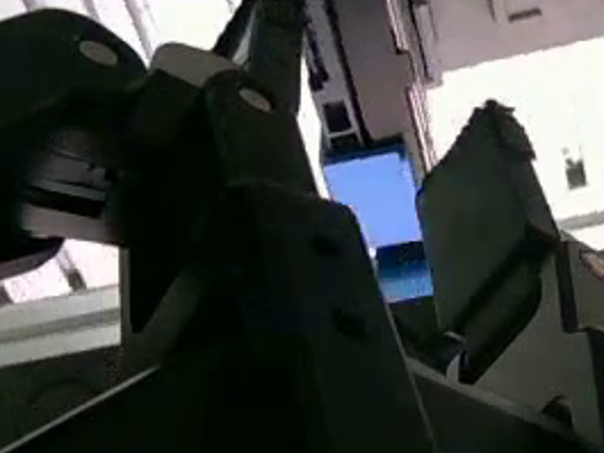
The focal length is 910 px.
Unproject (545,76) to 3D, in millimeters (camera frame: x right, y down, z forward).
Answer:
(101, -62, 370)

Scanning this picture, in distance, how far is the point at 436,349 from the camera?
4.87 inches

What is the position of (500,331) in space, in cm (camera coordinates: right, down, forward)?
(2.6, 1.4, 12.2)

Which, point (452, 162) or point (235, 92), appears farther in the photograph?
point (452, 162)

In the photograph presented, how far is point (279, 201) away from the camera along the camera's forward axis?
0.299 feet

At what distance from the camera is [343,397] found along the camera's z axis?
0.239 feet

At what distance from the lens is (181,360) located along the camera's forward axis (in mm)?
81

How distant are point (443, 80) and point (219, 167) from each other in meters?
0.253

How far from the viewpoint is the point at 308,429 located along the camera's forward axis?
0.228ft

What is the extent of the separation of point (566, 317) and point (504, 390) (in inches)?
0.46

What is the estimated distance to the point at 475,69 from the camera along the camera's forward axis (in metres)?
0.369

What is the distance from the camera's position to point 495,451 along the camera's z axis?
0.278 feet

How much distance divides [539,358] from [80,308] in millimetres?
371

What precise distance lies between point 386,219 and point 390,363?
14.1 cm

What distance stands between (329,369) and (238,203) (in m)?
0.023

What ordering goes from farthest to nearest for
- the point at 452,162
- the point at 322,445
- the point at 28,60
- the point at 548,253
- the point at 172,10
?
1. the point at 172,10
2. the point at 452,162
3. the point at 548,253
4. the point at 28,60
5. the point at 322,445

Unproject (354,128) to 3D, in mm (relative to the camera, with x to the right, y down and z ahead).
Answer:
(12, -23, 210)

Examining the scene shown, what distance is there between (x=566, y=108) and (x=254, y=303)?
0.322 metres

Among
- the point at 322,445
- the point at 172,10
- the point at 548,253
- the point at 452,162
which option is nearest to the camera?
the point at 322,445

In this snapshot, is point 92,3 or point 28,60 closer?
point 28,60

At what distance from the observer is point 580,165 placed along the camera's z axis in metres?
0.396

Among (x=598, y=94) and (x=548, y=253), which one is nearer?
(x=548, y=253)

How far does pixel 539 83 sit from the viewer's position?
0.372 m
